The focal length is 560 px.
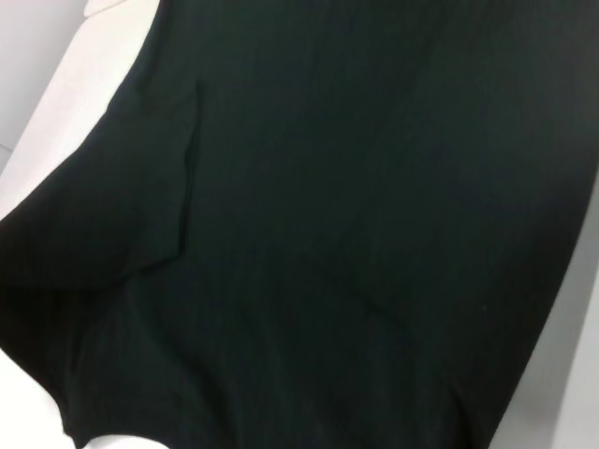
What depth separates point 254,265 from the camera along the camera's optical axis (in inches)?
14.00

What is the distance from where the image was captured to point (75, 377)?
43.4 cm

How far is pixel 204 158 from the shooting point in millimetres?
449

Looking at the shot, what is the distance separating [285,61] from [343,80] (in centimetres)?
7.3

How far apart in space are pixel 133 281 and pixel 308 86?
0.199 metres

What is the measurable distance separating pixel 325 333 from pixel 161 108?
31.8 cm

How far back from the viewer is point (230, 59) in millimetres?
490

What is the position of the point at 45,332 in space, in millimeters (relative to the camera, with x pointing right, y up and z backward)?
(-220, -90, -485)

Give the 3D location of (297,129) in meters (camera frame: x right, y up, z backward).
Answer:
(-0.006, 0.066, -0.386)

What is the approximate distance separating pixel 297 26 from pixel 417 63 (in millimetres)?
138

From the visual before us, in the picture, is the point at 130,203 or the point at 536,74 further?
the point at 130,203

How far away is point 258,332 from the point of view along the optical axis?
0.328 m

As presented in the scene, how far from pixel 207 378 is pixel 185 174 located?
0.181m

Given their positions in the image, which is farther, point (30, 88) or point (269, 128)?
point (30, 88)

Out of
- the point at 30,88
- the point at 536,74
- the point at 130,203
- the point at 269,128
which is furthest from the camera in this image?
the point at 30,88

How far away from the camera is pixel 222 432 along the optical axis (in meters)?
0.313

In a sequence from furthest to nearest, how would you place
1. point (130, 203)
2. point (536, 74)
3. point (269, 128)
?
1. point (130, 203)
2. point (269, 128)
3. point (536, 74)

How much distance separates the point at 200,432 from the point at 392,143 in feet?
0.647

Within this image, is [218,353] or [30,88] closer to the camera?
[218,353]

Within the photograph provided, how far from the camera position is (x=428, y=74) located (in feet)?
1.074

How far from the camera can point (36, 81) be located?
33.72 inches

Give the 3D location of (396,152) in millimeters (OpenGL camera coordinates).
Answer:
(51, 42, -318)

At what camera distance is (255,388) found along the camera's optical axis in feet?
1.021
